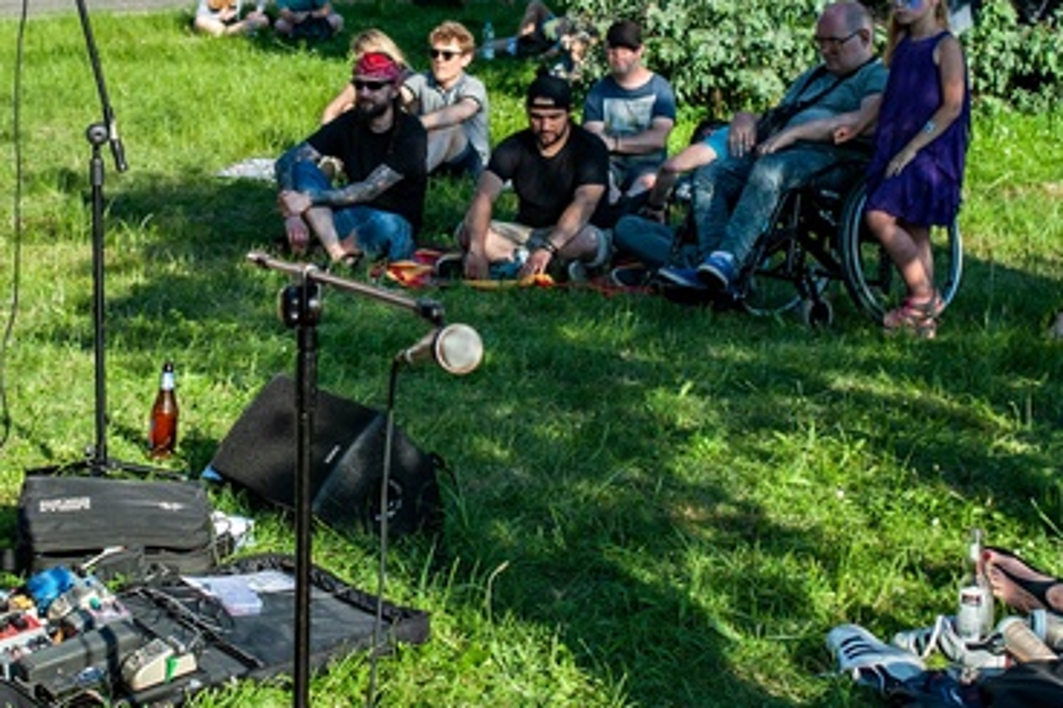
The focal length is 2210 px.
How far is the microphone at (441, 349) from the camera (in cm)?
332.2
